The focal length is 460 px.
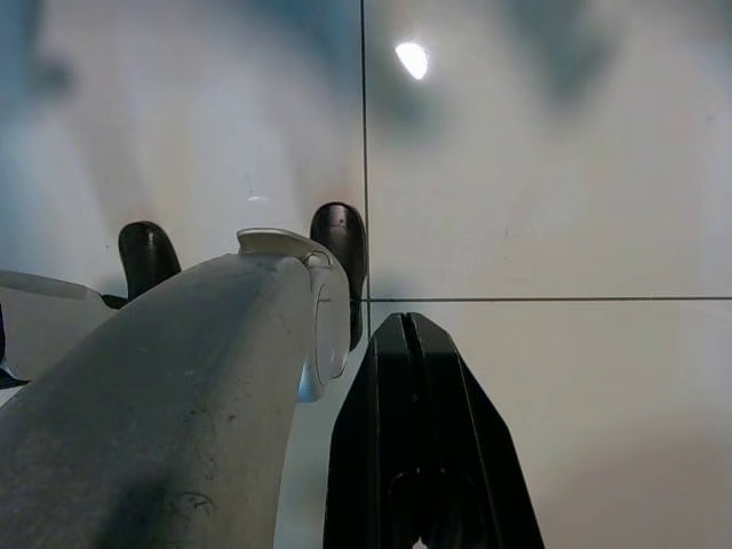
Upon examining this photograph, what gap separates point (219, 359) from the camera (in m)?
0.108

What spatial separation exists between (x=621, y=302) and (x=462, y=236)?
9.18 inches

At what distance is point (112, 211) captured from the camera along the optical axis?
0.604 metres

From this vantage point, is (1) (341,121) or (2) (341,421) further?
(1) (341,121)

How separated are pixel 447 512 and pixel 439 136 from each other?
1.782ft

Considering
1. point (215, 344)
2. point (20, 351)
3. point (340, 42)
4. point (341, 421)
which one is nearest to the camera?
point (341, 421)

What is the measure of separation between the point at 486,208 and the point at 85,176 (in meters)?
0.513

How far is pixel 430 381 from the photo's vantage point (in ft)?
0.267

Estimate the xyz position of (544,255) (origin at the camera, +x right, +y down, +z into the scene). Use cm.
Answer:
(23.2, -1.6, 60.2)

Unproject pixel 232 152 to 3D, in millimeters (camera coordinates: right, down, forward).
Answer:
(-165, -144, 579)

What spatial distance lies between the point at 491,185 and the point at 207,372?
531 millimetres

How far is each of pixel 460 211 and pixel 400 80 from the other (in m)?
0.173

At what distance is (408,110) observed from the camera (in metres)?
0.562

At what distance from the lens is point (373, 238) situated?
1.955 feet

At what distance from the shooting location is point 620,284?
2.001 ft

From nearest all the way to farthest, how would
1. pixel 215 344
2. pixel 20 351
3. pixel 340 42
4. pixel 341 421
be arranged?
pixel 341 421, pixel 215 344, pixel 20 351, pixel 340 42

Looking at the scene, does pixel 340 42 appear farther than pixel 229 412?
Yes

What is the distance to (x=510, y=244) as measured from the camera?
1.964 feet

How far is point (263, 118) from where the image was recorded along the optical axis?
56.9 centimetres

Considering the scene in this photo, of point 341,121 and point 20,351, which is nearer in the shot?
point 20,351

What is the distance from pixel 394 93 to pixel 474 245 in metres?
0.213

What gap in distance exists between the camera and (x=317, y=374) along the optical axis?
0.234 m

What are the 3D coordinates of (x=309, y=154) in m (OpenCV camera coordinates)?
(-0.069, -0.140, 0.576)
